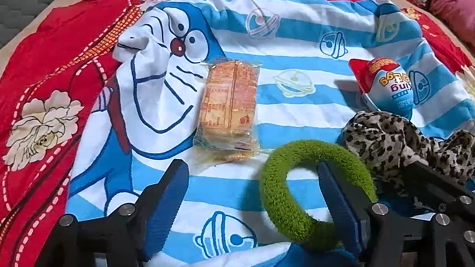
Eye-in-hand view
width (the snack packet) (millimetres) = 39
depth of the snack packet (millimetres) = 156
